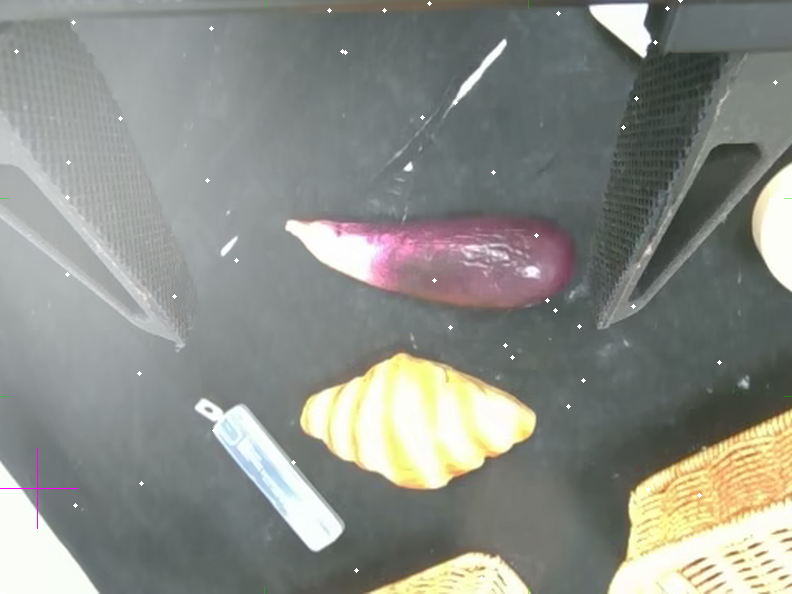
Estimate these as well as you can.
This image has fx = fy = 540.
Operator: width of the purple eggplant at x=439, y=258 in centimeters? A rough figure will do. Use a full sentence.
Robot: A gripper closing on the purple eggplant at x=439, y=258 needs an opening of about 4 cm.
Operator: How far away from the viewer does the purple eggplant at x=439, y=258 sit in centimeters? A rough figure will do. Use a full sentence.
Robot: Looking through the camera, the purple eggplant at x=439, y=258 is about 26 cm away.
